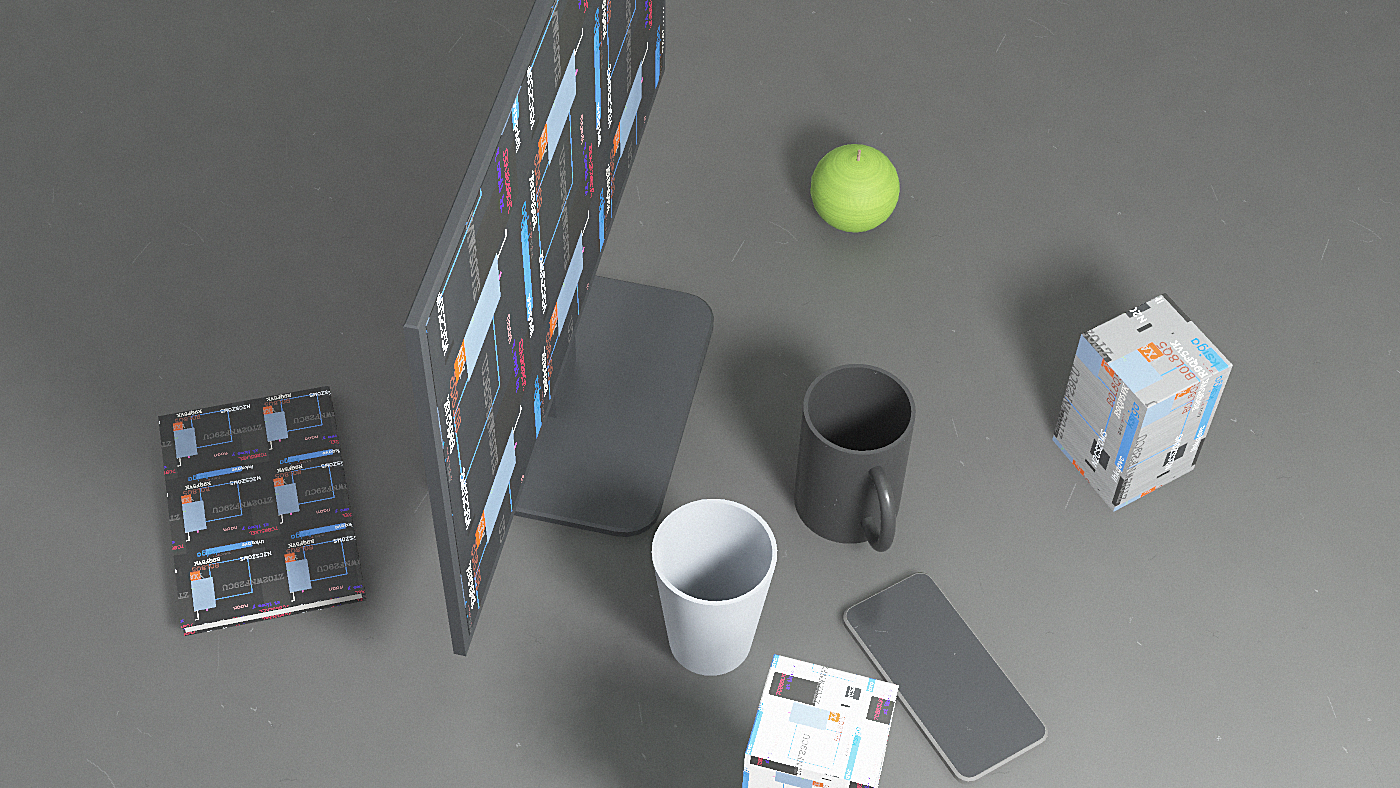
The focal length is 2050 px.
Less than 1 m between the lens and the cup near (713, 569)? Write 1 for yes and 0 for no.
0
Range to the spot at (308, 567) (m)?
1.39 m.
depth of the spot at (1307, 460)
Answer in m.
1.48 m.
Give me the range from the camera to the phone near (945, 678). Answer in m.
1.35 m.
Give the 3D distance separating the phone near (945, 678) and the cup near (713, 569). Answer in m.
0.17 m.
